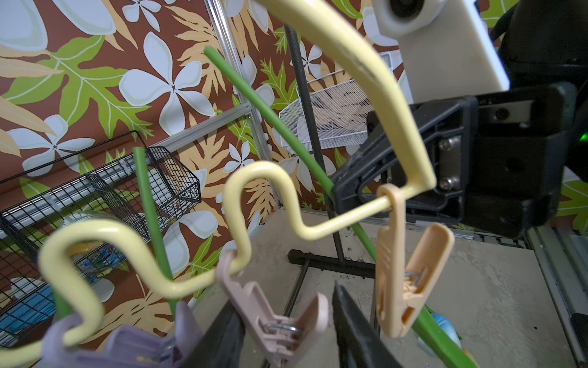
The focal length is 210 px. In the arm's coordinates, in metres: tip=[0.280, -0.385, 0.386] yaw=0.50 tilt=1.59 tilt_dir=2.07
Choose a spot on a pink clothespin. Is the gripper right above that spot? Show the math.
Pink clothespin: at (273, 315)
Where the gripper would land: (292, 297)
Error right in the image ≈ -0.007 m
Error up in the image ≈ -0.007 m
Image right, in the arm's axes = (cos(yaw), sin(yaw)) = (cos(0.50), sin(0.50)) = (0.878, 0.479)
Image up, in the arm's axes = (-sin(yaw), cos(yaw)) = (-0.479, 0.878)
Move = error right · image right + error up · image up = -0.007 · (0.878, 0.479) + (-0.007) · (-0.479, 0.878) = (-0.003, -0.009) m
New position = tip + move = (0.280, -0.385) + (-0.003, -0.009) = (0.277, -0.394) m
Distance to move = √((-0.003)² + (-0.009)²) = 0.009 m
Lined up (within 0.02 m)? 0.009 < 0.02, so yes
